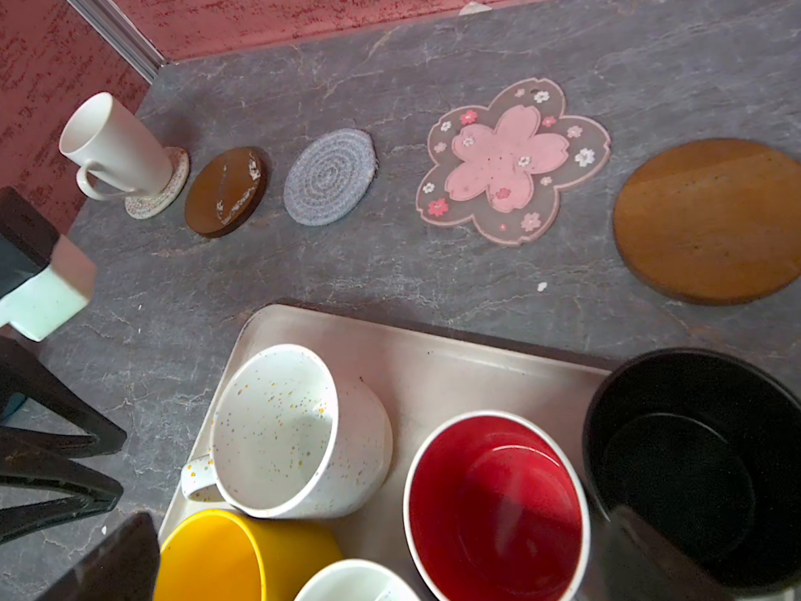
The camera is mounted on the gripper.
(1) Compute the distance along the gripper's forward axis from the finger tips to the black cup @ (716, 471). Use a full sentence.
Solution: The along-axis distance from the fingertips to the black cup @ (716, 471) works out to 11 centimeters.
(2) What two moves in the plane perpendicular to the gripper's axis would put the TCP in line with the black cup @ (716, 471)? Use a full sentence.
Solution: It's 18 centimeters right and 10 centimeters down in the gripper's frame.
